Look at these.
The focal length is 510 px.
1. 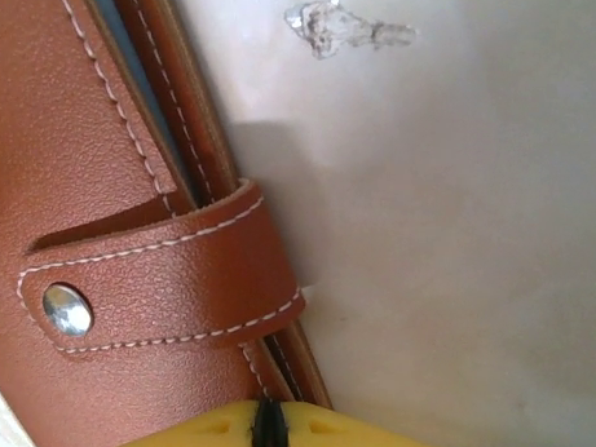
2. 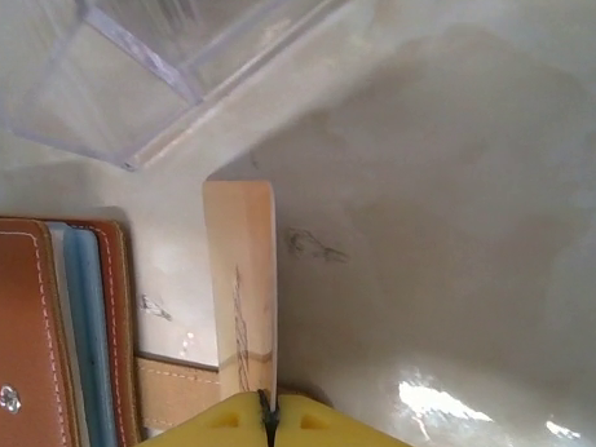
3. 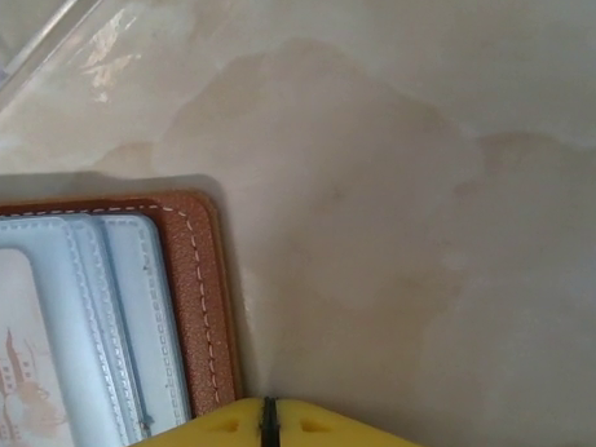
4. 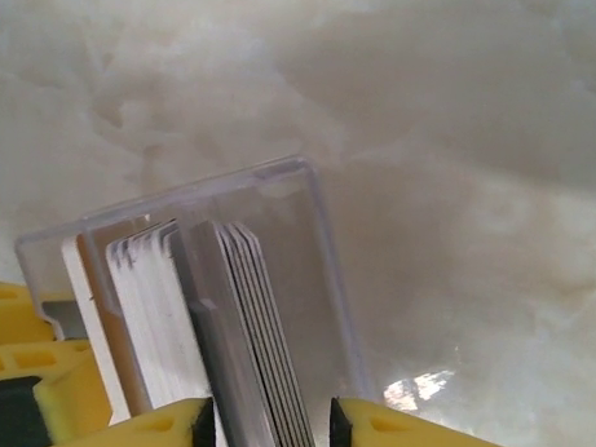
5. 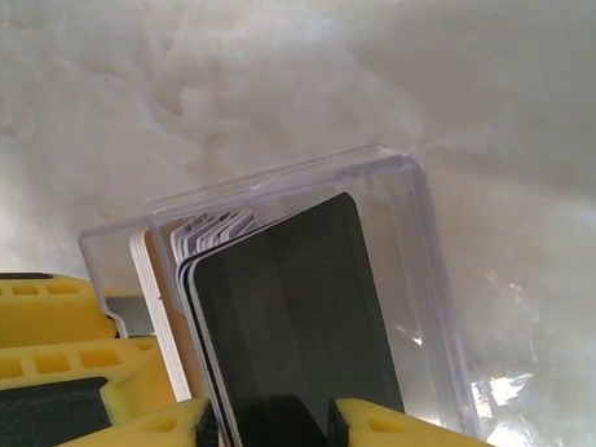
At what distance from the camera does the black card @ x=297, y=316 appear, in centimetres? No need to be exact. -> 10
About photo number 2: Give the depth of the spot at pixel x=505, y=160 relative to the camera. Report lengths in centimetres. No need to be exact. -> 10
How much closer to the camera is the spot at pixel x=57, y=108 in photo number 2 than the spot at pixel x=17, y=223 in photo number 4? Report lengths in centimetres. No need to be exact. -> 6
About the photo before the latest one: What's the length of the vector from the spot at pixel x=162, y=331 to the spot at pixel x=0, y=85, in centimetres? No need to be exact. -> 15
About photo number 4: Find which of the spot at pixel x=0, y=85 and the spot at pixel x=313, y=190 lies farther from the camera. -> spot at pixel x=0, y=85
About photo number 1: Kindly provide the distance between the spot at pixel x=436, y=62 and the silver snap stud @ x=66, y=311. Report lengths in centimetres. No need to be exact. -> 7
